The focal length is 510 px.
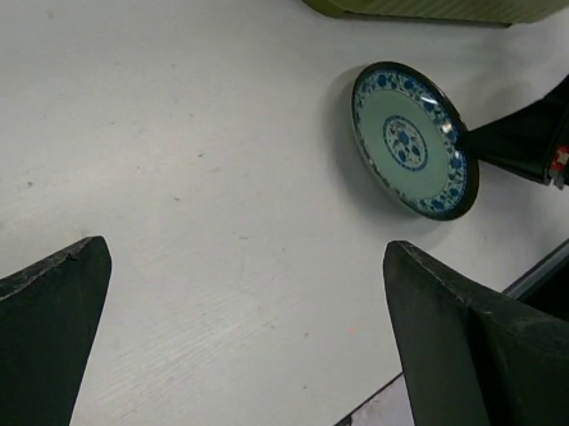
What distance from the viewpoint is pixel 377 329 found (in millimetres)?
413

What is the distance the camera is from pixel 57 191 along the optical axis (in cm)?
31.2

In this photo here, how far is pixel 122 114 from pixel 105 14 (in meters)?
0.07

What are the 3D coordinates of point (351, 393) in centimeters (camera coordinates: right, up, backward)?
(5.1, -13.8, -39.2)

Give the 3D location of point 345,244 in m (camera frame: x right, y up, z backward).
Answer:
(0.049, -0.026, -0.411)

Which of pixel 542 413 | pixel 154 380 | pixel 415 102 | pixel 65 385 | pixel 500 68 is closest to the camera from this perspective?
pixel 542 413

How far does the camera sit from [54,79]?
1.052 ft

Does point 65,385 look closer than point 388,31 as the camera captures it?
Yes

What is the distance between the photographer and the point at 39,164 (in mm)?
308

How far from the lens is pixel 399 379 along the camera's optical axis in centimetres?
41.6

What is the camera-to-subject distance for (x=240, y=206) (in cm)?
37.1

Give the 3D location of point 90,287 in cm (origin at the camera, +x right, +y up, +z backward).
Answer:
(-5.3, -2.0, -13.6)

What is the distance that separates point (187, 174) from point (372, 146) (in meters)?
0.16

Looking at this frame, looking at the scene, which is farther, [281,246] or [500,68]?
[500,68]

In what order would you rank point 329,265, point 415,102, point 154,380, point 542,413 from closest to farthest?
point 542,413 < point 154,380 < point 329,265 < point 415,102

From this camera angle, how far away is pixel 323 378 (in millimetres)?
383

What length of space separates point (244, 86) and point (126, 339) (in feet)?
0.67

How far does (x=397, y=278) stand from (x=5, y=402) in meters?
0.10

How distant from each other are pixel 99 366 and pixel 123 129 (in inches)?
6.10

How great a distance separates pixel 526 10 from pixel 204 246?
1.318ft

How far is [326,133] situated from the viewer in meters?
0.42

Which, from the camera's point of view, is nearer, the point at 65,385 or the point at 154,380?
the point at 65,385

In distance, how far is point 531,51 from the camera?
578 millimetres
